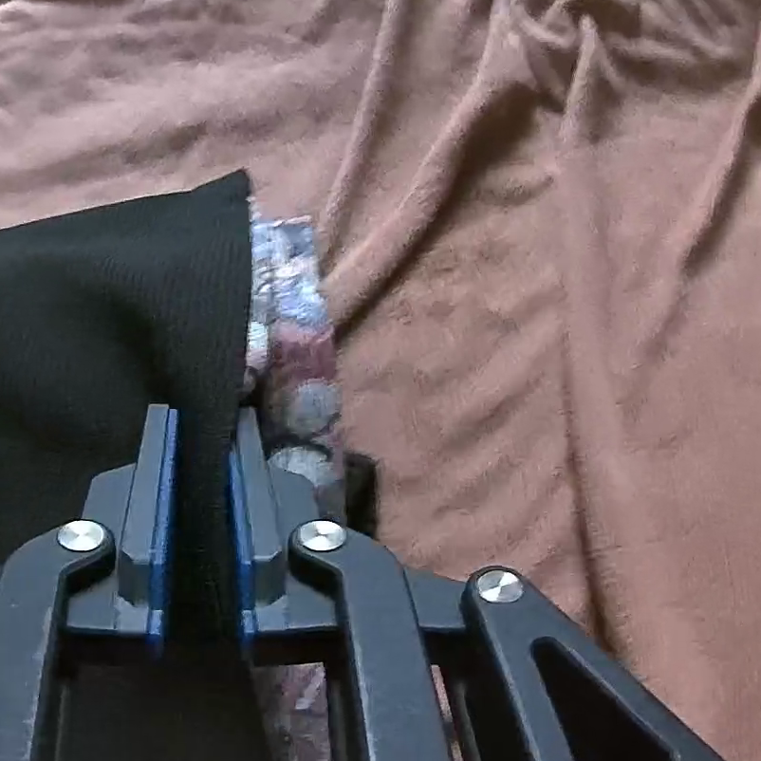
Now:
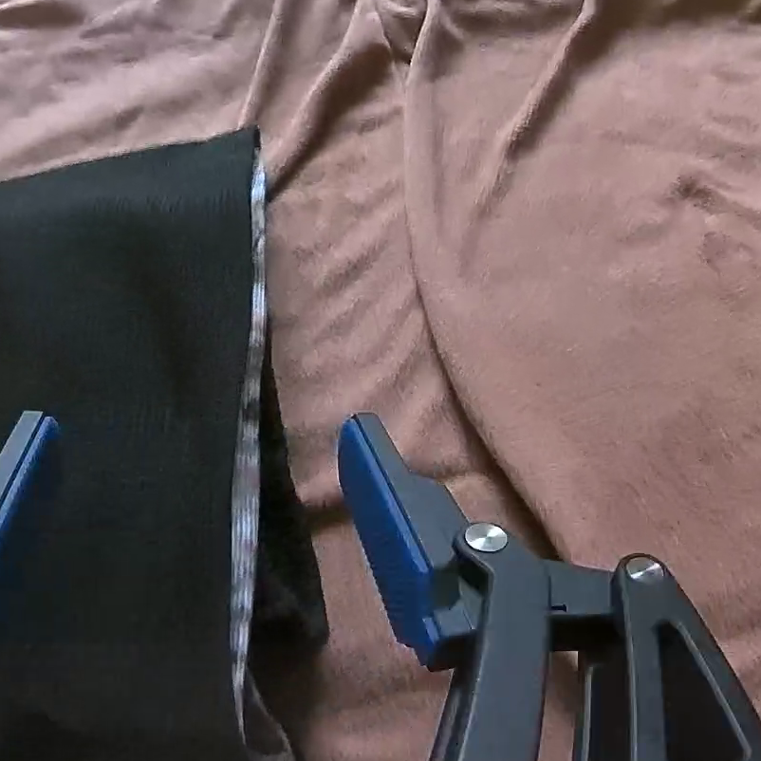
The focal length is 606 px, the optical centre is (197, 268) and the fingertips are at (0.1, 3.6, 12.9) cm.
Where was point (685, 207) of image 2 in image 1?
out of view
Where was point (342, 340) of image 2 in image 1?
[474, 512]
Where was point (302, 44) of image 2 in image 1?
[424, 63]
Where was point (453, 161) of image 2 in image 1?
[620, 266]
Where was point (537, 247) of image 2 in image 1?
[711, 404]
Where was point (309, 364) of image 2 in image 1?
[427, 543]
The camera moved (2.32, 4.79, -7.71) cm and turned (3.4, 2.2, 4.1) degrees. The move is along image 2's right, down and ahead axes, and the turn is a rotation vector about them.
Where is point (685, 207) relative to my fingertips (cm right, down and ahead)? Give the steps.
Same point in image 1: out of view, so can't triangulate
Depth by eye ≈ 19.7 cm
Right of the camera ≈ 21.1 cm
Down from the camera ≈ -2.6 cm
Offset = (right, down, depth) − fingertips = (21.1, -2.6, 19.7) − (0.1, 3.6, 12.9) = (21.0, -6.2, 6.8) cm
If I closed now, would that point be between the fingertips? no
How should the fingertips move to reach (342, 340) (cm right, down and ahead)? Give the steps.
Same point in image 1: (474, 512)
Lens distortion: too large to triangulate
Depth by eye ≈ 23.3 cm
Right of the camera = (x − centre x) × depth ÷ focal length = (342 − 197) × 23.3 ÷ 606 = 5.6 cm
Down from the camera = (y − centre y) × depth ÷ focal length = (340 − 268) × 23.3 ÷ 606 = 2.8 cm
Offset = (right, down, depth) − fingertips = (5.6, 2.8, 23.3) − (0.1, 3.6, 12.9) = (5.5, -0.8, 10.4) cm
If I closed now, would that point be between the fingertips? no
